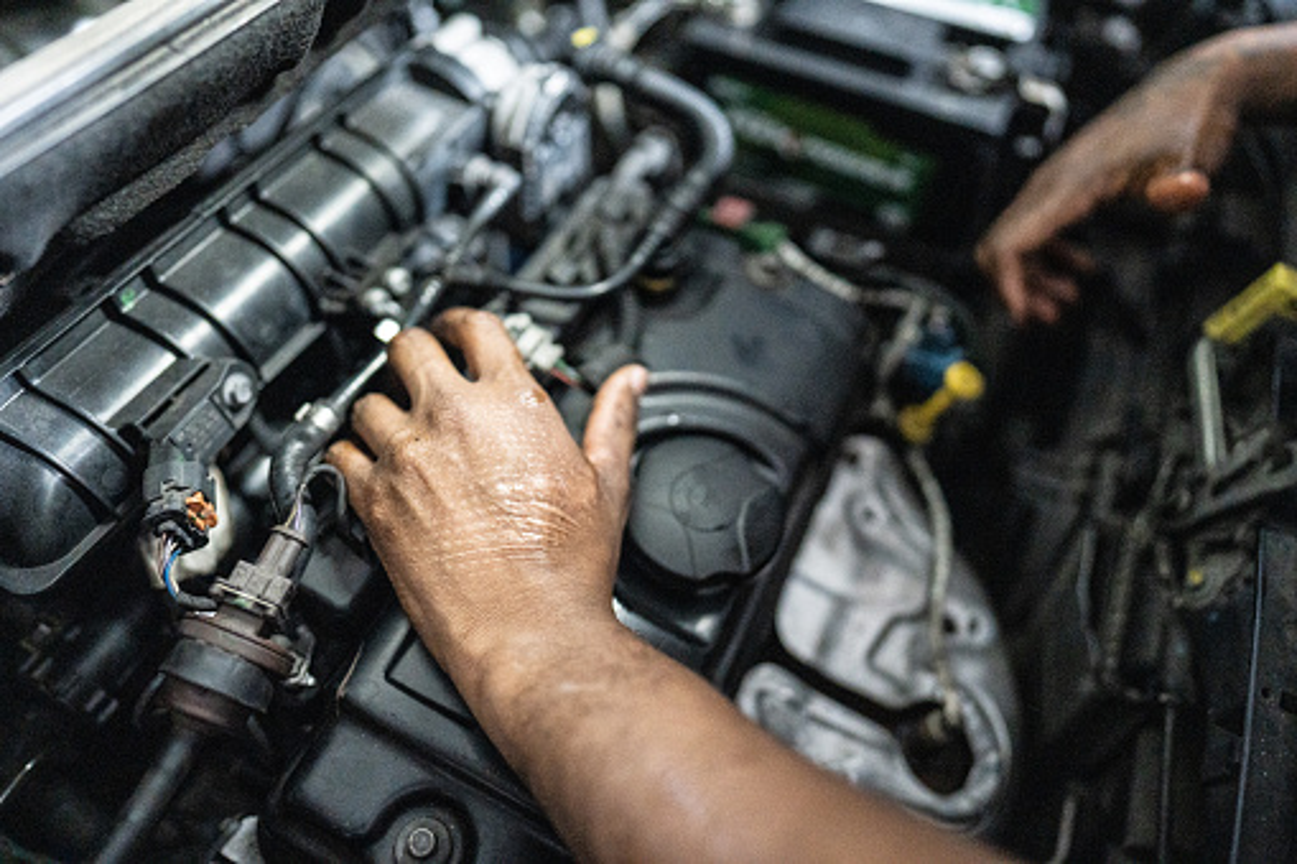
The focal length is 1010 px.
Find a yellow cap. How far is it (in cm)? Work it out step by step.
Pixel: (941, 401)
Edges: (903, 434), (977, 368)
Span in pixels = sqrt((977 - 903)^2 + (434 - 368)^2) = 99 px
Real span ≈ 6.8 cm
Depth = focal length * real span / span in pixels = 1010 * 6.8 / 99 = 69.4 cm
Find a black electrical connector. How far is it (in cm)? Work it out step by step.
Pixel: (179, 498)
Edges: (164, 442), (194, 549)
Span in pixels = sqrt((194 - 164)^2 + (549 - 442)^2) = 111 px
Real span ≈ 4.9 cm
Depth = focal length * real span / span in pixels = 1010 * 4.9 / 111 = 44.6 cm
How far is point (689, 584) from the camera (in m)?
0.515
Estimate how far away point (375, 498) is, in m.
0.480
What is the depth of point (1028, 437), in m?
0.805
